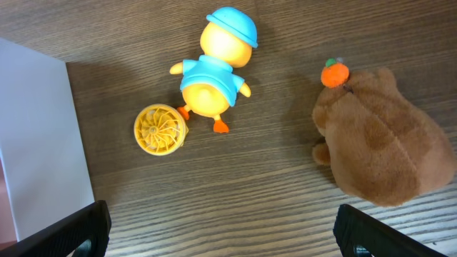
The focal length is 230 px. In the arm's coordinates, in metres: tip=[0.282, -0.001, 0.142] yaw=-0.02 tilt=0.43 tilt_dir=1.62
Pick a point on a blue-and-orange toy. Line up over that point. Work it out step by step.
Blue-and-orange toy: at (211, 85)
Going straight down, the gripper lands at: (231, 160)
Error right in the picture ≈ -0.016 m
Error up in the picture ≈ 0.073 m
Picture right, in the arm's axes = (cos(yaw), sin(yaw)) = (cos(-0.02), sin(-0.02)) = (1.000, -0.020)
Picture up, in the arm's axes = (-sin(yaw), cos(yaw)) = (0.020, 1.000)
Move = error right * picture right + error up * picture up = -0.016 * (1.000, -0.020) + 0.073 * (0.020, 1.000) = (-0.015, 0.073) m
Goal = tip + move = (0.282, -0.001) + (-0.015, 0.073) = (0.267, 0.072) m
Distance to move = sqrt((-0.015)^2 + 0.073^2) = 0.075 m
Lined up already (within 0.02 m)? 0.075 >= 0.02, so no
